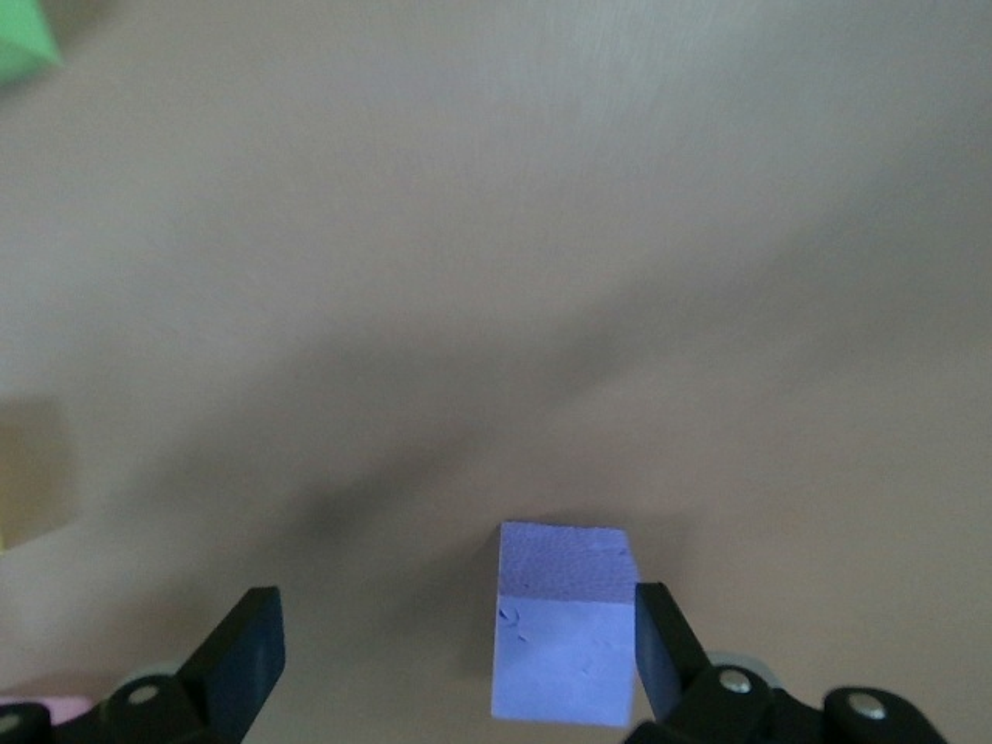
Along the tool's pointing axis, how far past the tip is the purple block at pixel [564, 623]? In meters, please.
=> 0.061m.
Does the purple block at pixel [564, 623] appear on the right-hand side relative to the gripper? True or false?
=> True.
